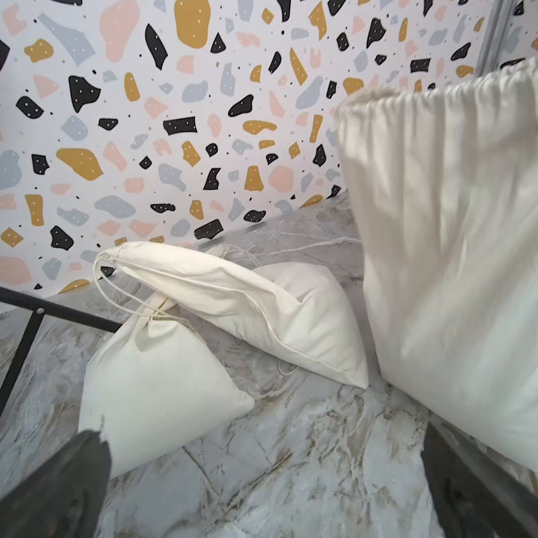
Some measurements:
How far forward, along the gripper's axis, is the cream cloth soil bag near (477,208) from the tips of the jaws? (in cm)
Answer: Roughly 13.3 cm.
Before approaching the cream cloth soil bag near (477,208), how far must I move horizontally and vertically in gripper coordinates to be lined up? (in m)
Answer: Right by 0.132 m and up by 0.022 m.
